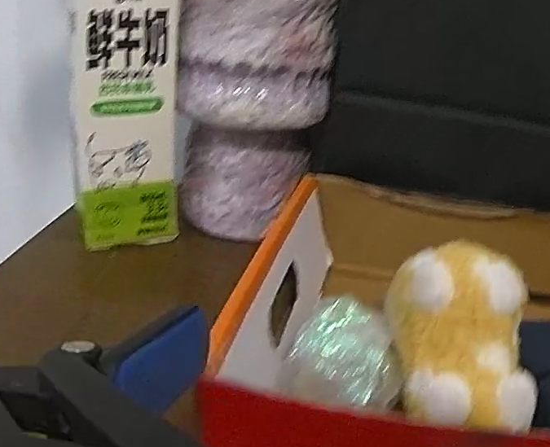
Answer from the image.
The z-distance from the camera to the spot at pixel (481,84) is fifteen inches.
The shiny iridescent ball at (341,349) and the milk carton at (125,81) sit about nine inches from each other.
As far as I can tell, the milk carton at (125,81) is sixteen inches from the camera.
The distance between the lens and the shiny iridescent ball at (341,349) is eleven inches.
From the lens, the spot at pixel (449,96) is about sixteen inches away.
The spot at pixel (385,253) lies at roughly seventeen inches from the camera.
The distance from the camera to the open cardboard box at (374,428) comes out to eight inches.
